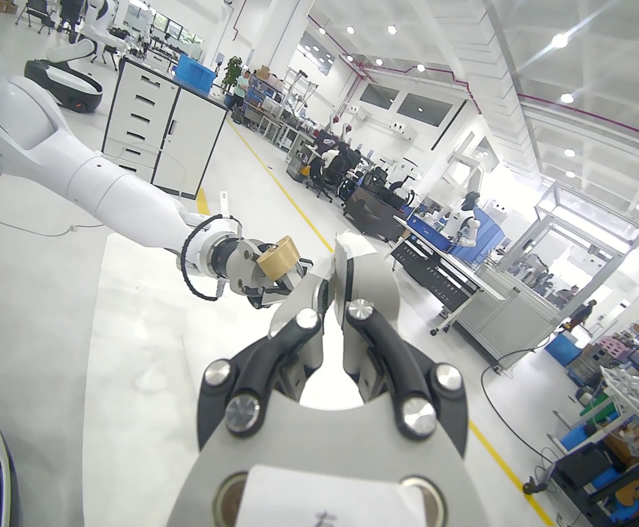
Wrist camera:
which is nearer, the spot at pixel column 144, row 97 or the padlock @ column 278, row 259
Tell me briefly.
That would be the padlock @ column 278, row 259.
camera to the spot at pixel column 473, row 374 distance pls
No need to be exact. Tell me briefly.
2.3 m from the camera.
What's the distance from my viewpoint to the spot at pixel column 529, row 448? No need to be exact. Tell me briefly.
1.8 m, roughly.
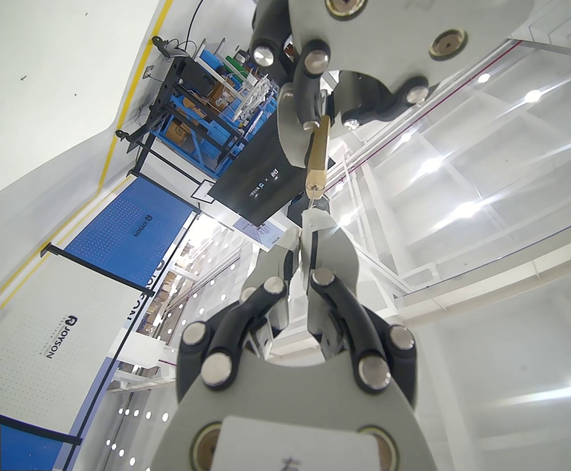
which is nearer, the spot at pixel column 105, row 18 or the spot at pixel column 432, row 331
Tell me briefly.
That would be the spot at pixel column 105, row 18.
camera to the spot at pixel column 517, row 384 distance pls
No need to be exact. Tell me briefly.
3.4 m from the camera.
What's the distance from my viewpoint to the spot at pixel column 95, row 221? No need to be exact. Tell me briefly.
2.3 m, roughly.
